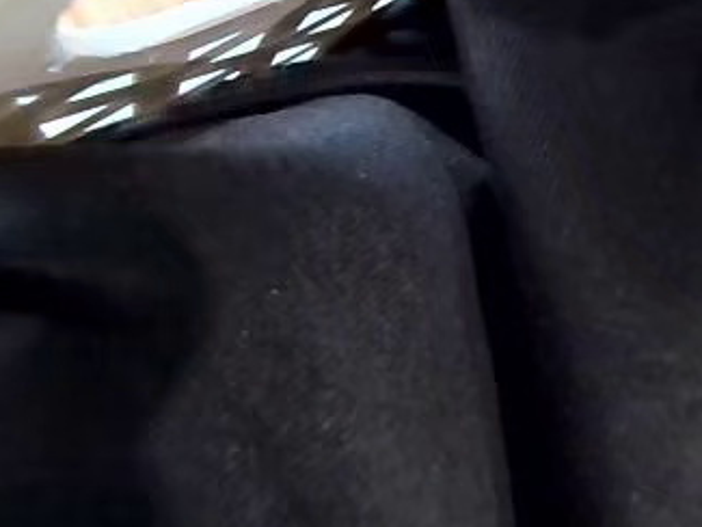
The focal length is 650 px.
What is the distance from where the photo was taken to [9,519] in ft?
0.171

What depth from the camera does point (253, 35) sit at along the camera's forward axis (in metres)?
0.086

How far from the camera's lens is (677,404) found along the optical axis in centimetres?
6.3

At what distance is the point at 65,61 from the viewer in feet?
0.269

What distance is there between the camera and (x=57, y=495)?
0.051 meters

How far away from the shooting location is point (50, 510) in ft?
0.168

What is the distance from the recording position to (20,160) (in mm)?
62

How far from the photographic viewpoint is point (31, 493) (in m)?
0.051

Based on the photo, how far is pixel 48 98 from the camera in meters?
0.089
